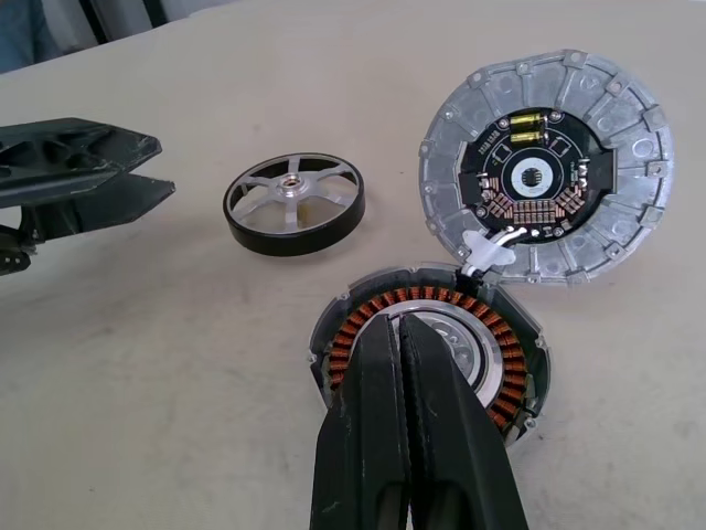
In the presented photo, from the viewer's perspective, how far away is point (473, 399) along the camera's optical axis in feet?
0.23

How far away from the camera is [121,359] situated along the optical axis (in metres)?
0.21

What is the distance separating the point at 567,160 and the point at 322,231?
4.62 inches

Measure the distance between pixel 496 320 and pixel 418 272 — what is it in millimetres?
39

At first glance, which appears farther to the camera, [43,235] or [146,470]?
[43,235]

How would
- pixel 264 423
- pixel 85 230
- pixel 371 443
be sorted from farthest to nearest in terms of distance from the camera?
pixel 85 230
pixel 264 423
pixel 371 443

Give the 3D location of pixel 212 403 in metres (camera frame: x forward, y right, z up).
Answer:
(0.187, -0.058, -0.061)

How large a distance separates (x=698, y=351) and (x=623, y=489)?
0.241 feet

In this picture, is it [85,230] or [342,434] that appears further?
[85,230]

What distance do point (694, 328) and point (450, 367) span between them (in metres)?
0.17

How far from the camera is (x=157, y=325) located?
221 millimetres

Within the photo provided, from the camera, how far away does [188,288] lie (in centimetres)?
23.9

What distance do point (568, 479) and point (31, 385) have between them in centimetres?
23.3

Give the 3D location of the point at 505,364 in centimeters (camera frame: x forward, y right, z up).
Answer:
(16.2, 6.0, -3.8)

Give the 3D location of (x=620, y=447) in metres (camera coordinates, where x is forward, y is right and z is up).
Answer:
(0.157, 0.101, -0.068)

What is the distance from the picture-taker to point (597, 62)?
143 millimetres

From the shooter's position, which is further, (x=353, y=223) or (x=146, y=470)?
(x=353, y=223)

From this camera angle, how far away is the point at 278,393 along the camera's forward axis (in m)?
0.19

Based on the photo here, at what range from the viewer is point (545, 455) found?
0.16 meters

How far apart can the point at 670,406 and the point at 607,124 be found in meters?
0.11

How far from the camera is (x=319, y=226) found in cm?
22.6

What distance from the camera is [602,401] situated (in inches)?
6.69

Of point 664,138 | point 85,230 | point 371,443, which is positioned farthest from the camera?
point 85,230
